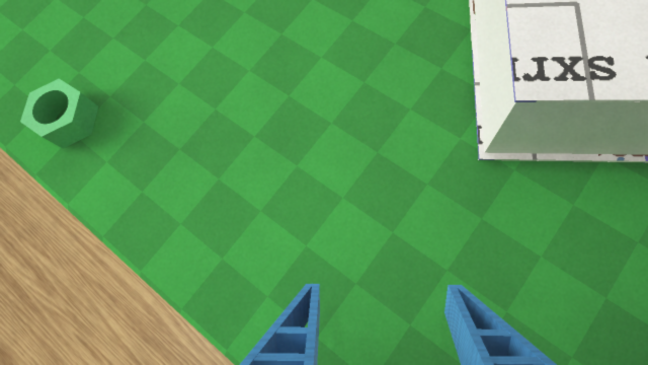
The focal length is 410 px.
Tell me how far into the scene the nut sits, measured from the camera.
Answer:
Roughly 0.148 m
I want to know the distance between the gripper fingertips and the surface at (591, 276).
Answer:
Roughly 0.064 m
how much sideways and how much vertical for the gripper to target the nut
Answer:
Left by 0.112 m, then up by 0.027 m
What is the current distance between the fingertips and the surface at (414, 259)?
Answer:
Roughly 0.031 m
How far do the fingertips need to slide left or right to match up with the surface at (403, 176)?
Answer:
Right by 0.010 m
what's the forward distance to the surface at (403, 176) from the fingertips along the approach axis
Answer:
Roughly 0.045 m
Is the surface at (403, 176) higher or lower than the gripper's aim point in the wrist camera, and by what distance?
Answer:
Up by 0.011 m
